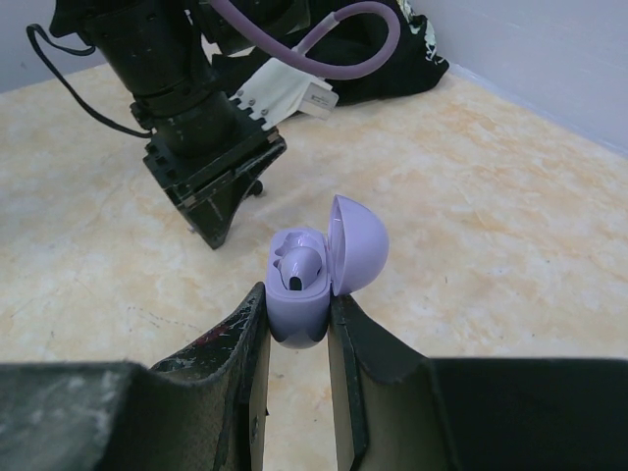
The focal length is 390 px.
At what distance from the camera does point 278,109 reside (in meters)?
0.298

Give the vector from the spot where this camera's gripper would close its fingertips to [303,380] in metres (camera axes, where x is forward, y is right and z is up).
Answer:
(0.142, -0.004, -0.087)

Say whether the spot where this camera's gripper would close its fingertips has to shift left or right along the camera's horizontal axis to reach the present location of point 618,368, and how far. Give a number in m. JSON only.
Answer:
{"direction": "right", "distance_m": 0.031}

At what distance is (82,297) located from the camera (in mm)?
326

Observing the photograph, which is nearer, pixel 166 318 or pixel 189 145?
pixel 189 145

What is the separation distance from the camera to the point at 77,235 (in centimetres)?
36.9

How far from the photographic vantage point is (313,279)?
0.120m

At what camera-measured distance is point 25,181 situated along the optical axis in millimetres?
413

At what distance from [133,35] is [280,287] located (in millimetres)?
179

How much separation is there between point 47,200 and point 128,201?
0.083 meters

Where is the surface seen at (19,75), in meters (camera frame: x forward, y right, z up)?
(0.577, -0.447, 0.248)

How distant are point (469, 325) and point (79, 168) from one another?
0.438 metres

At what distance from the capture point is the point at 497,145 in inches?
19.48

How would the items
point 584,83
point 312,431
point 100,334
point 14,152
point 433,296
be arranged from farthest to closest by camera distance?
point 584,83 → point 14,152 → point 433,296 → point 100,334 → point 312,431

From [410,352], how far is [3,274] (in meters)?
0.391

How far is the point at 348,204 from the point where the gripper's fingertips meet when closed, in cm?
4.0

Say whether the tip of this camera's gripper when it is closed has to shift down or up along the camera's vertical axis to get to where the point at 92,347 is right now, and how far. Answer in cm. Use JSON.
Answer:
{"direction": "down", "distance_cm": 6.6}

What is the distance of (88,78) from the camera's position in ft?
1.814

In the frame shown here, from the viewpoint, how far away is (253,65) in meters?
0.252

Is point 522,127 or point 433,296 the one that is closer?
point 433,296

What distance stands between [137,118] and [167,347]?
0.569 feet

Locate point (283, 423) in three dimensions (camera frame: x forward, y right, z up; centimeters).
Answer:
(27.1, -2.2, -13.1)

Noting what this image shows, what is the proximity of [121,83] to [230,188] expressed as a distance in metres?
0.359

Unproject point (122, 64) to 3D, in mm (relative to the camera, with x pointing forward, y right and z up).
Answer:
(222, -112, 102)

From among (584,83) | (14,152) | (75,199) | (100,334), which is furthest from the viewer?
(584,83)

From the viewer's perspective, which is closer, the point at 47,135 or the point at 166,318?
the point at 166,318

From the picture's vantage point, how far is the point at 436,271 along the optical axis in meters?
0.362
